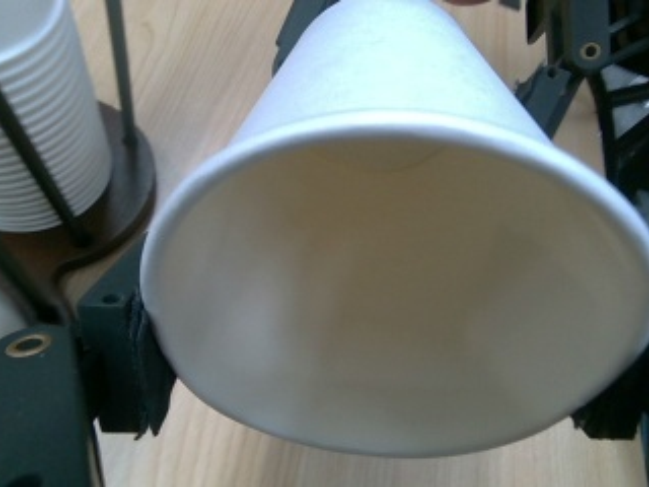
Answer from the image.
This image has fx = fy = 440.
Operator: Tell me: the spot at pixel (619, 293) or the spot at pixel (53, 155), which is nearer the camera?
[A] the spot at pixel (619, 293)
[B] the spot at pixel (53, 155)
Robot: [A] the spot at pixel (619, 293)
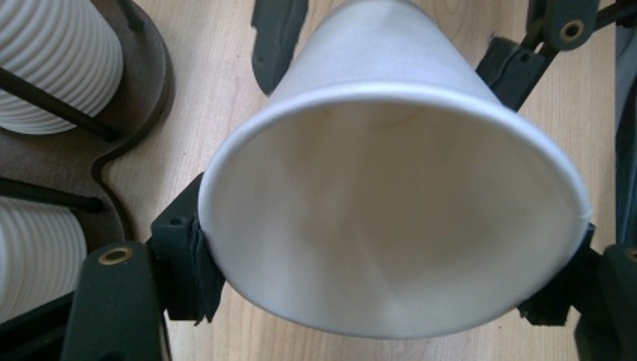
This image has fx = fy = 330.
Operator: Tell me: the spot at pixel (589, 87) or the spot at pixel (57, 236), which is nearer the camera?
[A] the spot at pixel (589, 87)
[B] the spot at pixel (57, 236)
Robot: [B] the spot at pixel (57, 236)
